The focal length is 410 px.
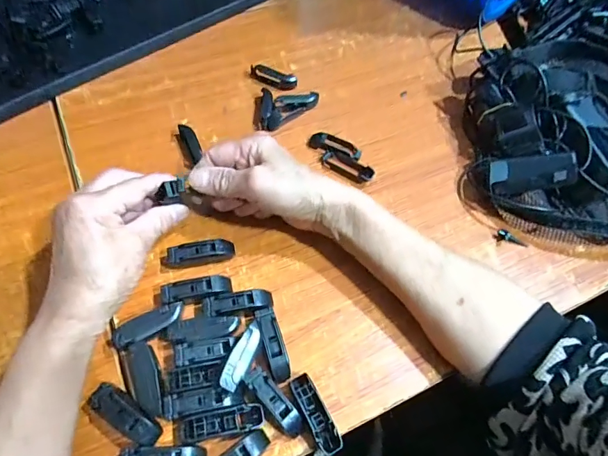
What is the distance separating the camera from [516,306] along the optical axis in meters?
0.298

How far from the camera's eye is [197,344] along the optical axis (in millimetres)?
307

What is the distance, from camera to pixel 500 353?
290 mm

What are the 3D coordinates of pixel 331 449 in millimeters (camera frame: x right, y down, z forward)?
(19, 155, 284)

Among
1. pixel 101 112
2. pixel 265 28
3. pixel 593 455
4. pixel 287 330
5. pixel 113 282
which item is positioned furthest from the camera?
pixel 265 28

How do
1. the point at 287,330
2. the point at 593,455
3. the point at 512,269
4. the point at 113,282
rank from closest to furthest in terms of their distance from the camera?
the point at 593,455 < the point at 113,282 < the point at 287,330 < the point at 512,269

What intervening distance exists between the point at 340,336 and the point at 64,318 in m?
0.202

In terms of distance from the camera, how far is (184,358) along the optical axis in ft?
0.987

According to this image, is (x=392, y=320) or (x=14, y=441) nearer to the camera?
(x=14, y=441)

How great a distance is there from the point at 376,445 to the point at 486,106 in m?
0.378

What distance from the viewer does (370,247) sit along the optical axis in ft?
1.069

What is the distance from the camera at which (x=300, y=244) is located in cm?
37.5

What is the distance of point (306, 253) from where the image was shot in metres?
0.371

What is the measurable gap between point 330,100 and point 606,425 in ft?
1.228

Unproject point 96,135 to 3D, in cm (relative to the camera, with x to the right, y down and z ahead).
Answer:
(-21.5, -9.5, 42.2)

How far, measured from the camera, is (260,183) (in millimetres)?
310

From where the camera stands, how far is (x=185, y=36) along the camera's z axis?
0.513 meters

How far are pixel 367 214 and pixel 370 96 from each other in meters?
0.210

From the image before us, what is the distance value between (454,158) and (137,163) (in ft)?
1.086

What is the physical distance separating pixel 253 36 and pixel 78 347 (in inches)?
16.57

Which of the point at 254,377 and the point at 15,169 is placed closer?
the point at 254,377

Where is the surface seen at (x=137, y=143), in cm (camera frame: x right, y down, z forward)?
(-17.3, -8.7, 42.2)
